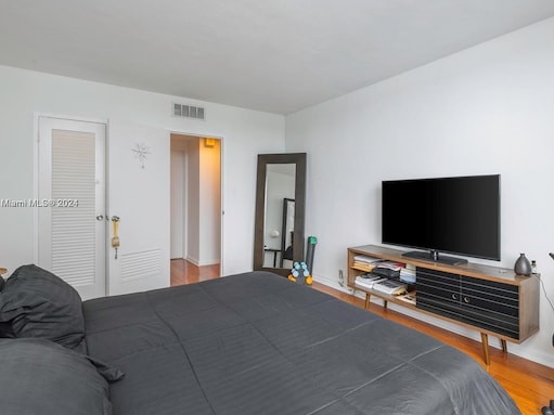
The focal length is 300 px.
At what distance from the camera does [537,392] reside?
1912mm

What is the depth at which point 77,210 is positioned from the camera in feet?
11.2

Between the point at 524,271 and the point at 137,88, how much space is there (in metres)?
4.34

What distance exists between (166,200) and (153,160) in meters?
0.53

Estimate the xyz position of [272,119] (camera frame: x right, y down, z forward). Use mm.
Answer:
(-61, -1453, 4873)

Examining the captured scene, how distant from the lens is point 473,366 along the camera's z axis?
1187mm

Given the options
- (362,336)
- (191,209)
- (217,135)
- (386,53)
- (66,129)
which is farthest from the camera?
(191,209)

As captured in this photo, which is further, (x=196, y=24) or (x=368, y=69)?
(x=368, y=69)

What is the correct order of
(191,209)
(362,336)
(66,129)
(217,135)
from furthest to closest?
(191,209)
(217,135)
(66,129)
(362,336)

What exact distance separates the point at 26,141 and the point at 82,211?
89 centimetres

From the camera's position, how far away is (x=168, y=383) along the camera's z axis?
42.3 inches

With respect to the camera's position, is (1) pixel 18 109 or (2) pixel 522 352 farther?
(1) pixel 18 109

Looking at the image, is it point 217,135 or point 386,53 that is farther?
point 217,135

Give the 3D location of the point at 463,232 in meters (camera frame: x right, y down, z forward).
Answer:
(1.61, 0.21, 2.49)

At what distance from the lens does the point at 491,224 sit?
2303 millimetres

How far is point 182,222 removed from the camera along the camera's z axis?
6.18 m

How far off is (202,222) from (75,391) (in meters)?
4.78

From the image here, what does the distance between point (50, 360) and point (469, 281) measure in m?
2.58

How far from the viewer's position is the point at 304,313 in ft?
5.49

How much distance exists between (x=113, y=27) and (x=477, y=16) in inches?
109

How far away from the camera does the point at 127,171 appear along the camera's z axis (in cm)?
355

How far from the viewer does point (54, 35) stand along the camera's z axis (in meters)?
2.46

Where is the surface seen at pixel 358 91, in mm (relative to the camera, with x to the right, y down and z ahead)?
(1027, -1455, 3656)
